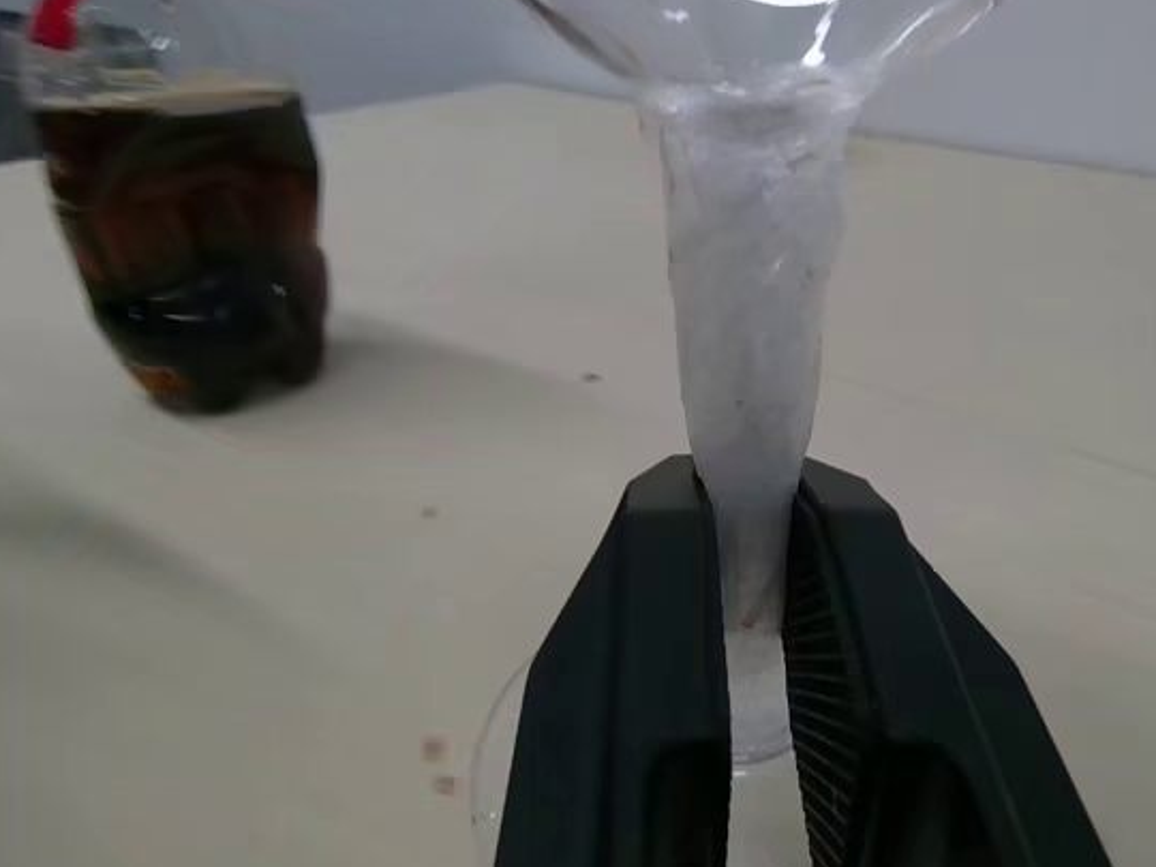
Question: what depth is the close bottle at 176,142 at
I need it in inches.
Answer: 9.0

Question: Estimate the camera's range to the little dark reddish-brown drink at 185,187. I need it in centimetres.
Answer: 23.5

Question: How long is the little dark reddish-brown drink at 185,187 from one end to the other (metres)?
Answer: 0.100

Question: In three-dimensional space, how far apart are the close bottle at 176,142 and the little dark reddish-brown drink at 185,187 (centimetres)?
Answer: 1.2

